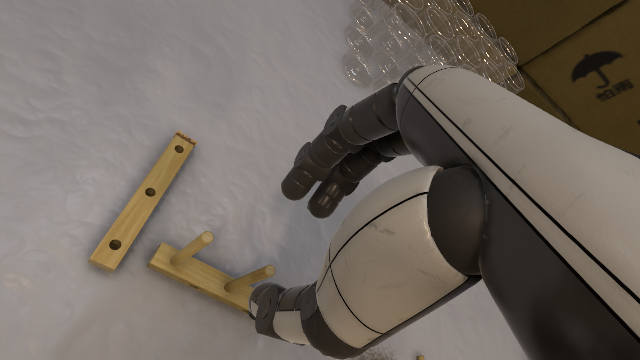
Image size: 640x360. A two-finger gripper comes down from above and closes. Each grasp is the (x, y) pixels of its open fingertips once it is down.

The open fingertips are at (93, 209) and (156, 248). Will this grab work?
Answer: No

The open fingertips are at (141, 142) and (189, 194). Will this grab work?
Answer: Yes

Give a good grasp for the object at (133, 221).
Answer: [[124, 184], [169, 208]]

